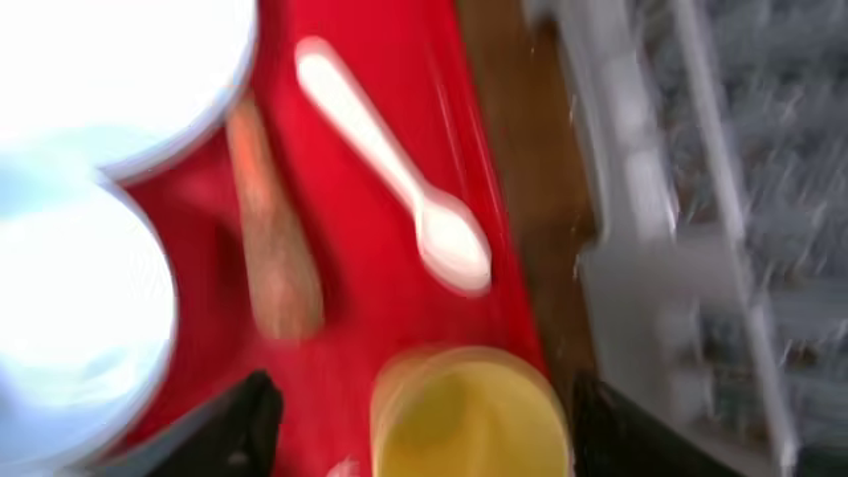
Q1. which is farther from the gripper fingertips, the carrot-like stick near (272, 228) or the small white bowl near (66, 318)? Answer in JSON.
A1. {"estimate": "small white bowl"}

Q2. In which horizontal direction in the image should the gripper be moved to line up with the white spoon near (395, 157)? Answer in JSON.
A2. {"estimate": "left"}

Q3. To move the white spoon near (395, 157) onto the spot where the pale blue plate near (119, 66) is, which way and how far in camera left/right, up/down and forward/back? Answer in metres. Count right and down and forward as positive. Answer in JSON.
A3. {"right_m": -0.14, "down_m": -0.04, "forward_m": -0.02}

